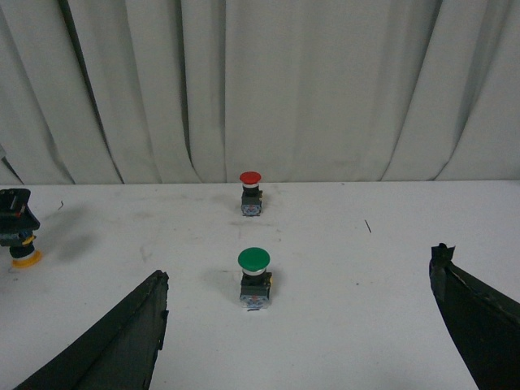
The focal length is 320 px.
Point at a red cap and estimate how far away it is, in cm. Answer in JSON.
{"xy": [252, 178], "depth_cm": 56.4}
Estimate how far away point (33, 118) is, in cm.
60.7
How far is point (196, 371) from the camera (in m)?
0.344
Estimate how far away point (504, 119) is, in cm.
60.6
